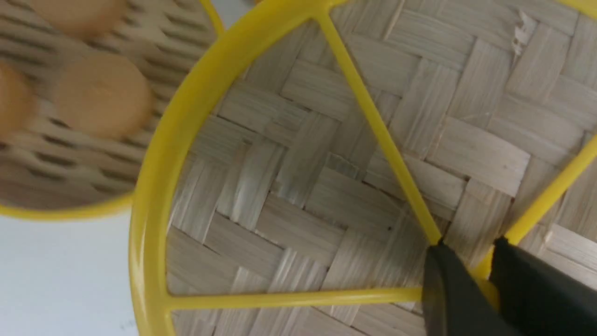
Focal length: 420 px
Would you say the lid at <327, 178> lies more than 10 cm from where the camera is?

Yes.

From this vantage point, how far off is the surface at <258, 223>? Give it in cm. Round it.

Approx. 13 cm.

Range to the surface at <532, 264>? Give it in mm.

Approx. 101 mm.

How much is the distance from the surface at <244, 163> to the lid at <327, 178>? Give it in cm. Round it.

Approx. 3 cm.

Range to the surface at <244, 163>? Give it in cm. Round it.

Approx. 13 cm.

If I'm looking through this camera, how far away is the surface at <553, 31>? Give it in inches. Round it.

Approx. 5 in.

